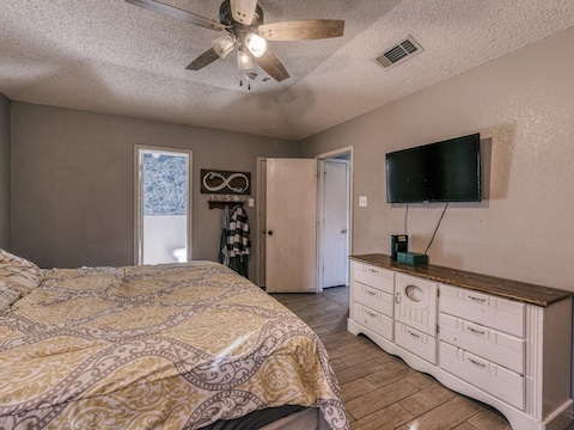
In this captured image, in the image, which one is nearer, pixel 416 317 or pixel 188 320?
pixel 188 320

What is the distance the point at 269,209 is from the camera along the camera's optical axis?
4.07 m

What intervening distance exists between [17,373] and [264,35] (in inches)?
72.3

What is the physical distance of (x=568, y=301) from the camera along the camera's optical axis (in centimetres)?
165

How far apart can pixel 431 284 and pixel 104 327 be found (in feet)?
6.65

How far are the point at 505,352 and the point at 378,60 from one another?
227 cm

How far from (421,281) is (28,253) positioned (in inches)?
158

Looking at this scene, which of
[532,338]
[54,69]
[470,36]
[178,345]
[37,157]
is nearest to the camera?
[178,345]

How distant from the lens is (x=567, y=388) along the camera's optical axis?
5.45ft

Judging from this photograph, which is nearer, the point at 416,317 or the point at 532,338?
the point at 532,338

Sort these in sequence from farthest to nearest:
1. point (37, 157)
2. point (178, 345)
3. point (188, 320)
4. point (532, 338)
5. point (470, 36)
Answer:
1. point (37, 157)
2. point (470, 36)
3. point (532, 338)
4. point (188, 320)
5. point (178, 345)

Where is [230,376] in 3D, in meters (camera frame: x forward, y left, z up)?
(1.03, 0.21, -0.60)

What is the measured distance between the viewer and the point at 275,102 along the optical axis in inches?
130

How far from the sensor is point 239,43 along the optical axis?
168cm

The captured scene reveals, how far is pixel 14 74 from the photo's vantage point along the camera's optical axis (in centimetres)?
253

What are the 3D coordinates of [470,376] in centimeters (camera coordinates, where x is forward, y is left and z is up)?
(179, -118, -104)

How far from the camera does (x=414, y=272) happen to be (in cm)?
215

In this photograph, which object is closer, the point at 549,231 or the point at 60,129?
the point at 549,231

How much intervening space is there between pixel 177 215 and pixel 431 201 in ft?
10.4

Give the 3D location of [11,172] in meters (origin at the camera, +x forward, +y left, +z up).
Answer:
(3.04, 2.99, 0.46)

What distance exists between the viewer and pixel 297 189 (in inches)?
160

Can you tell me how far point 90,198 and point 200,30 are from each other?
96.5 inches

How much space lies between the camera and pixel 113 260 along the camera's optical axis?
342 centimetres
